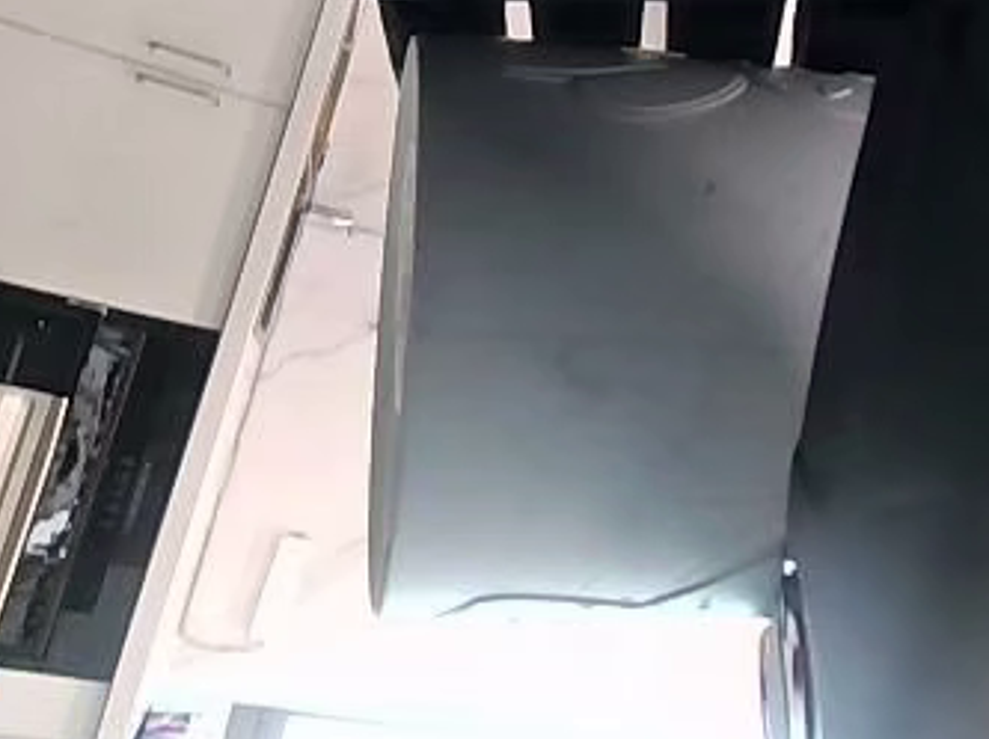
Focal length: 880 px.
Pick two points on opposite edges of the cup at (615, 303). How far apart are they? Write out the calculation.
True size ≈ 5.6 cm
Endpoints: (588, 607), (639, 48)
Size in the image = sqrt((639 - 588)^2 + (607 - 48)^2) = 561 px
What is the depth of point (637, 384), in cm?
7.9
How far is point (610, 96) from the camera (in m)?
0.088
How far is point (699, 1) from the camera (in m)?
0.091
